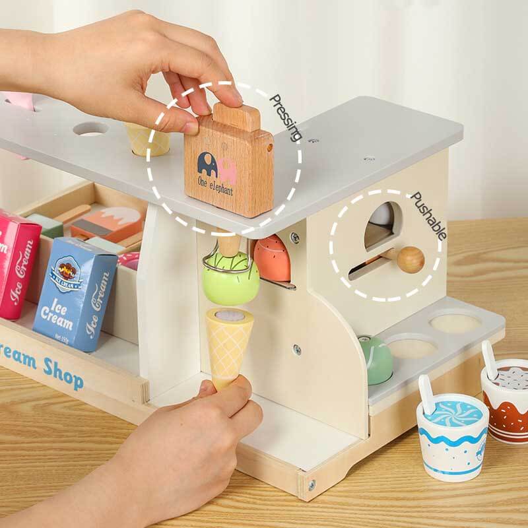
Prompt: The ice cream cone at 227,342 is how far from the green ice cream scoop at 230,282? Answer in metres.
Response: 0.047 metres

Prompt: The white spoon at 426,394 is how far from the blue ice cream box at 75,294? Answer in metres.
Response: 0.289 metres

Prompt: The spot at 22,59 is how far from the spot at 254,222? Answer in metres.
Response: 0.208 metres

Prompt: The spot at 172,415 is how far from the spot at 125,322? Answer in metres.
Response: 0.180 metres

